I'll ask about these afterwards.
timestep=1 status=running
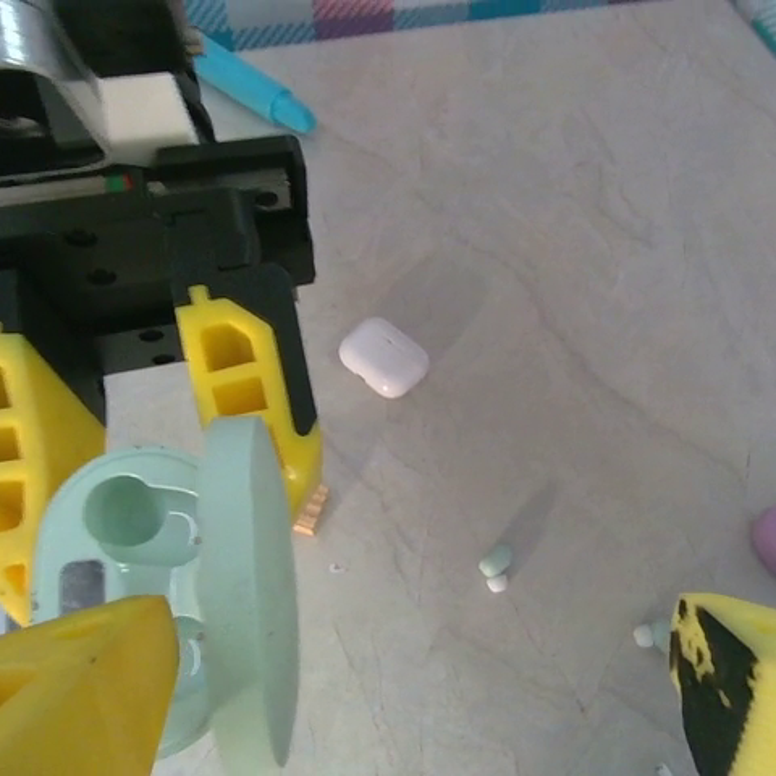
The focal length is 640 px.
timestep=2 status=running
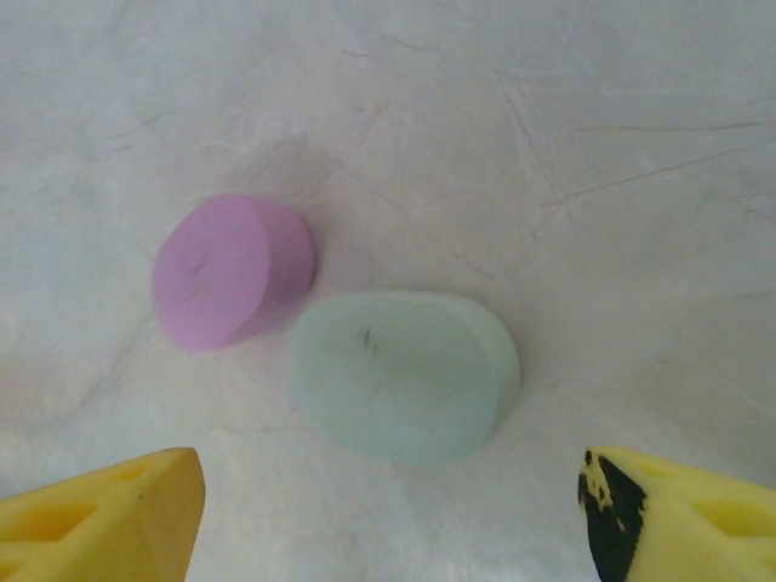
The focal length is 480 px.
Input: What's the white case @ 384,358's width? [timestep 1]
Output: 2.3 inches
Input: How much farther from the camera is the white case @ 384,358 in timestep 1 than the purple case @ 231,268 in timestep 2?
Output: 11.6 inches
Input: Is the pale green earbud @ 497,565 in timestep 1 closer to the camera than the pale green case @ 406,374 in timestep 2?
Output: no
